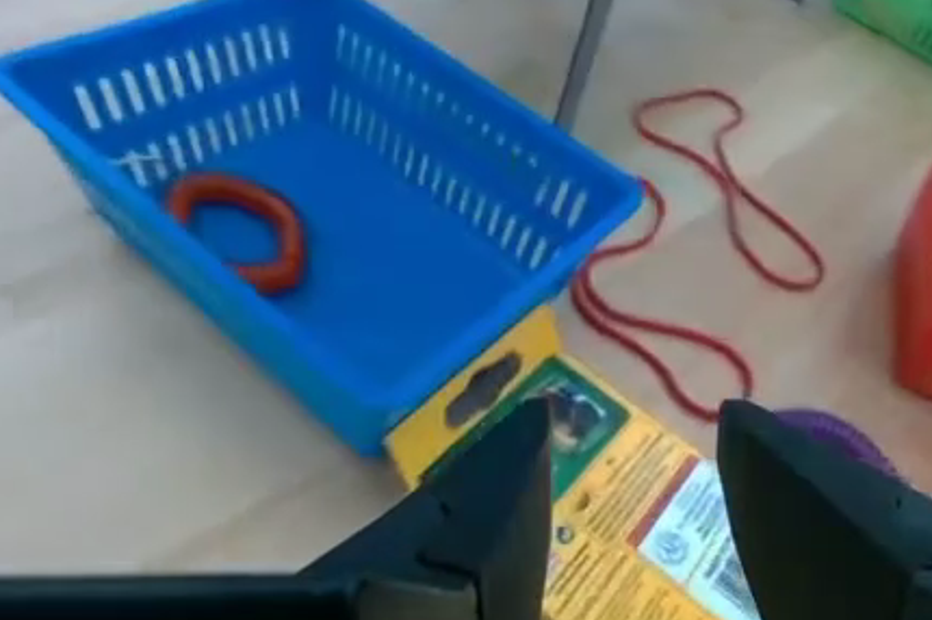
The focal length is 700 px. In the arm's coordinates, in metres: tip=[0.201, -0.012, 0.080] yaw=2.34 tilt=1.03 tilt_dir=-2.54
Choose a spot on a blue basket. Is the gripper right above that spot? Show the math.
Blue basket: at (272, 85)
Where the gripper would land: (514, 596)
Error right in the image ≈ -0.103 m
Error up in the image ≈ 0.169 m
Image right, in the arm's axes = (cos(yaw), sin(yaw)) = (cos(2.34), sin(2.34)) = (-0.696, 0.718)
Image up, in the arm's axes = (-sin(yaw), cos(yaw)) = (-0.718, -0.696)
Move = error right × image right + error up × image up = -0.103 × (-0.696, 0.718) + 0.169 × (-0.718, -0.696) = (-0.050, -0.192) m
New position = tip + move = (0.201, -0.012) + (-0.050, -0.192) = (0.151, -0.204) m
Distance to move = √((-0.050)² + (-0.192)²) = 0.198 m
Lined up (within 0.02 m)? 0.198 ≥ 0.02, so no
